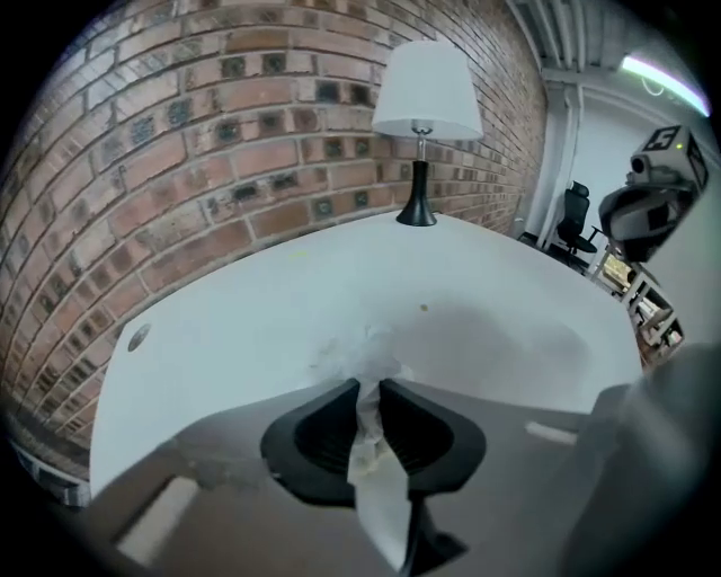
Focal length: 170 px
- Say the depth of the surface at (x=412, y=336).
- It's 145 millimeters away.
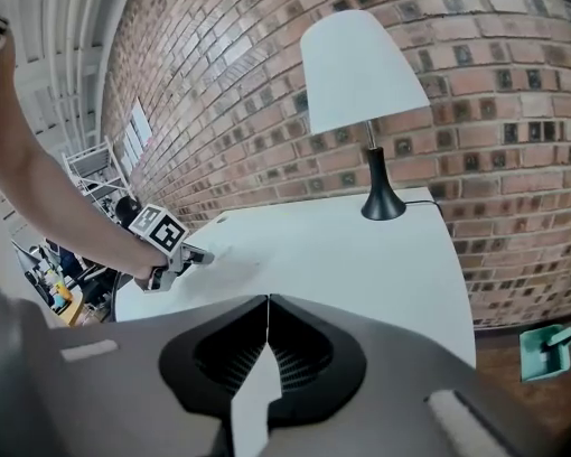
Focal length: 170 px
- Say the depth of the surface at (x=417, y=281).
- It's 188 millimeters away.
